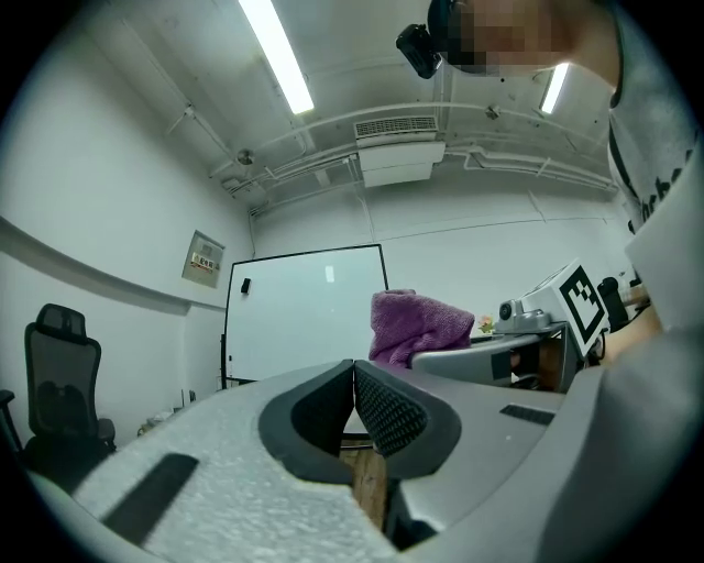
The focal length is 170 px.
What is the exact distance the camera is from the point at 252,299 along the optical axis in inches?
43.83

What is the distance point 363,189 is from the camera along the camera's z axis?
87.22 inches

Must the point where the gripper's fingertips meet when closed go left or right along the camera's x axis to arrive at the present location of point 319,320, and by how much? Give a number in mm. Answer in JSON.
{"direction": "left", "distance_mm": 210}

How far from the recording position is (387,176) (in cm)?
187.5

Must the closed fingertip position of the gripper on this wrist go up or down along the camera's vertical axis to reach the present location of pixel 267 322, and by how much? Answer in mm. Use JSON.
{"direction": "down", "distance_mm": 258}

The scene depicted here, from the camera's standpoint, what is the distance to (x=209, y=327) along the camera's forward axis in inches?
59.04

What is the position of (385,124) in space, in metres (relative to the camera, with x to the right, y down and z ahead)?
(0.356, -1.576, 1.352)

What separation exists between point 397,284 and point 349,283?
832 mm

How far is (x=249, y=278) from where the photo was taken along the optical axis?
1.136m

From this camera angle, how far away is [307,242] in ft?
7.072

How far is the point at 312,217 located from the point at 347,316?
1.699 meters

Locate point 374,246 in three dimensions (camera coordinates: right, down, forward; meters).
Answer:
(0.171, -0.222, 1.198)

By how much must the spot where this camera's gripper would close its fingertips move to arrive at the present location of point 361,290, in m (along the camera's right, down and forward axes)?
(0.060, 0.037, 0.982)

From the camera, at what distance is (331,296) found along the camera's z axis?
109.1 cm

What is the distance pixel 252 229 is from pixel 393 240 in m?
2.119

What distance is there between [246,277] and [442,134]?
8.754 ft

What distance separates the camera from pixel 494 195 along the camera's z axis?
1.799m

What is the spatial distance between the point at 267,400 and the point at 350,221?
2.196m

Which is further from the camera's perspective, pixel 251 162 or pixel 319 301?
pixel 251 162

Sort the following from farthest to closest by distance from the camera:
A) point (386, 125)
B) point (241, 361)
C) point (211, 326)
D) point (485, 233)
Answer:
point (485, 233)
point (211, 326)
point (386, 125)
point (241, 361)

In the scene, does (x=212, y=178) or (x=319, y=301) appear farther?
(x=212, y=178)

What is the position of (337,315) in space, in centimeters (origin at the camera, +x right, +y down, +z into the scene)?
(-8.8, 24.2, 104.6)

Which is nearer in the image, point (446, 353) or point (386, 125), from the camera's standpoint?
point (446, 353)

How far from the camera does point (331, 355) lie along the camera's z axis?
96.0 cm

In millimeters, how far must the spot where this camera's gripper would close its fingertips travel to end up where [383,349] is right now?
37

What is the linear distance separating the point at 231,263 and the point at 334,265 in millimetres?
1639

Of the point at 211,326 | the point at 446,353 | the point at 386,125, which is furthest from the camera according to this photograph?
the point at 211,326
